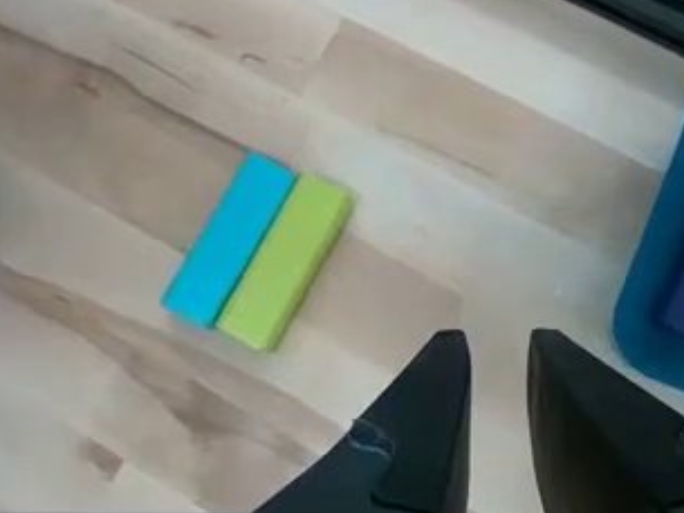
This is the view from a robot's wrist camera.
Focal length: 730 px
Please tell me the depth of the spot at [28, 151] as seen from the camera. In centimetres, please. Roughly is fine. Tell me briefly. Along the camera's viewing axis, the spot at [28, 151] is 36 centimetres out.
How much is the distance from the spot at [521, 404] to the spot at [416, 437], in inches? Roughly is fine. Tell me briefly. The spot at [416, 437] lies at a distance from the spot at [521, 404] of about 9 inches.
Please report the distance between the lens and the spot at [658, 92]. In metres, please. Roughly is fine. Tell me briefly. The camera sees the spot at [658, 92] at a depth of 0.30 metres.
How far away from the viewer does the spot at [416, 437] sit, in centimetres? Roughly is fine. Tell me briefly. In this image, the depth of the spot at [416, 437] is roughly 7 centimetres.
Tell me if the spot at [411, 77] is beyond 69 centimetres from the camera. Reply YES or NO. NO.
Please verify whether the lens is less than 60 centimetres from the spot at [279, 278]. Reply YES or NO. YES.
